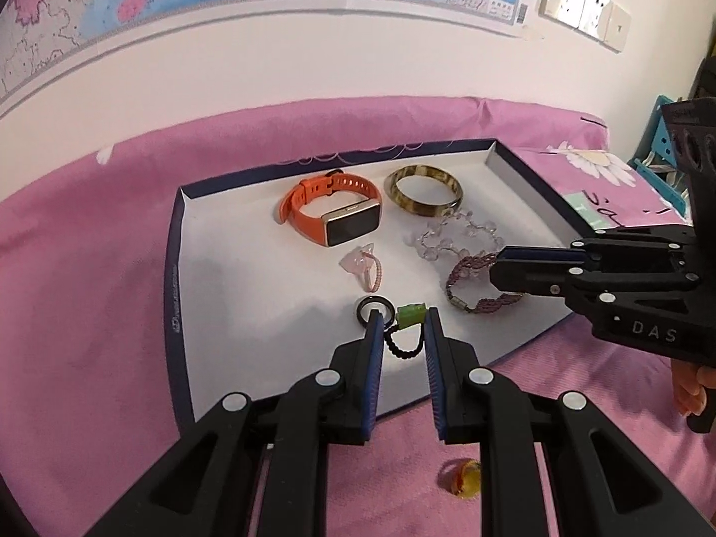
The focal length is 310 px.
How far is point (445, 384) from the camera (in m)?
0.078
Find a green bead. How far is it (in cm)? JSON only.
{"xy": [408, 315], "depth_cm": 12.5}
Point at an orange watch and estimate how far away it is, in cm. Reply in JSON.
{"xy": [342, 225], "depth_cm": 19.6}
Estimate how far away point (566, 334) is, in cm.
18.2
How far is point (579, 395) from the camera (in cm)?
6.5
